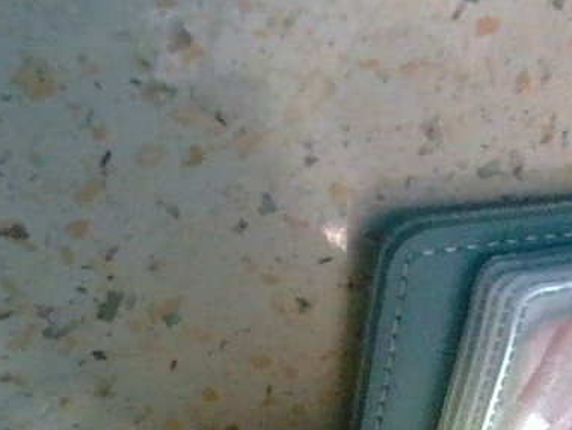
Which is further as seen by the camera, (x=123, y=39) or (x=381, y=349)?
(x=381, y=349)

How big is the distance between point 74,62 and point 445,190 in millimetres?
45

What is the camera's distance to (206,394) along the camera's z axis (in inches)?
2.99

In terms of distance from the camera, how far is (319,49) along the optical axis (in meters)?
0.06

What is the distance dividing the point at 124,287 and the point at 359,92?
34mm

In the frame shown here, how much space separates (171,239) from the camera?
0.07 meters

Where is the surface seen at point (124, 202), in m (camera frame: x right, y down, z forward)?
(-0.017, -0.001, 0.061)

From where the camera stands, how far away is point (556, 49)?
0.07 metres

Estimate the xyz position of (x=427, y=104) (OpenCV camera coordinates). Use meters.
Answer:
(0.016, -0.012, 0.067)

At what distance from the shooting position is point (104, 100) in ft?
0.19

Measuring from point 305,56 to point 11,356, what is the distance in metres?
0.05

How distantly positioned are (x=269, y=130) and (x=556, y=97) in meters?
0.04

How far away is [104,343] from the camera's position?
0.07 metres

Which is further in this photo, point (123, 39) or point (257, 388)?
point (257, 388)

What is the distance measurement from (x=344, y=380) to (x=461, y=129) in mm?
38

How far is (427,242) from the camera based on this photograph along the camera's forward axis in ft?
0.23

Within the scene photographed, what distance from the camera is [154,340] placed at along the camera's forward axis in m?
0.07

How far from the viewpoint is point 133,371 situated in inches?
2.79

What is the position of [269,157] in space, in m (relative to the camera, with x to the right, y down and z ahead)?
(-0.002, -0.006, 0.064)
